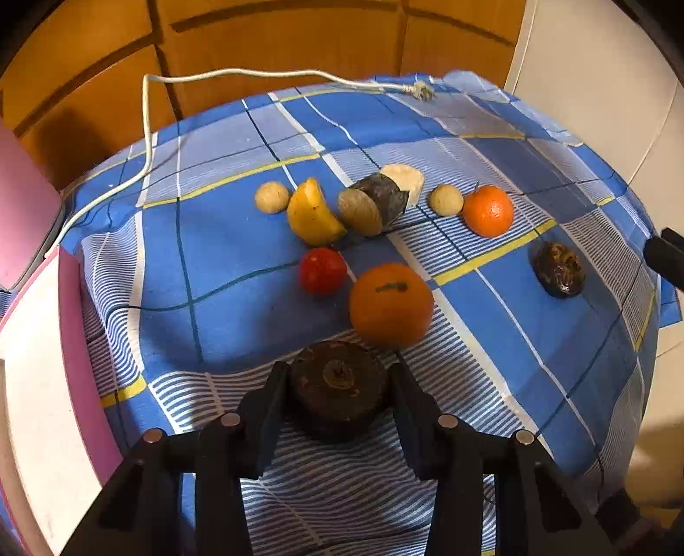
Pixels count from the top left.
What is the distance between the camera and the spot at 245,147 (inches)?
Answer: 9.2 inches
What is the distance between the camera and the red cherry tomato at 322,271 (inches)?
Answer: 5.2 inches
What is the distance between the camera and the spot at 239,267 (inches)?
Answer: 6.0 inches
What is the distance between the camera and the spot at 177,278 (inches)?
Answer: 5.7 inches
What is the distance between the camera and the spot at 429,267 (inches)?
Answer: 6.3 inches
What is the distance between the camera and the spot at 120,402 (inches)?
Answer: 3.9 inches
